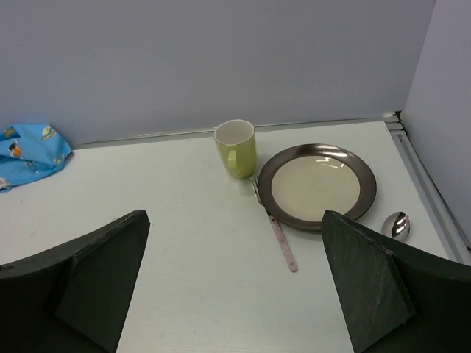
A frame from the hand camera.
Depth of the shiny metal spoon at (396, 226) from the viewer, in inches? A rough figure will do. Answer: 19
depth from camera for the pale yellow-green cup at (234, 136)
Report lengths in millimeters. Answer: 611
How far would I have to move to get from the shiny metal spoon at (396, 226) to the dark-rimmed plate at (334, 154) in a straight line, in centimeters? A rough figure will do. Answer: 21
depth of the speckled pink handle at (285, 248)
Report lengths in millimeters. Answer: 512
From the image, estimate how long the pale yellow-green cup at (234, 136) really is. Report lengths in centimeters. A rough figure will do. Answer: 12
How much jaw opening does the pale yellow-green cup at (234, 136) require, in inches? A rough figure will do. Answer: 3
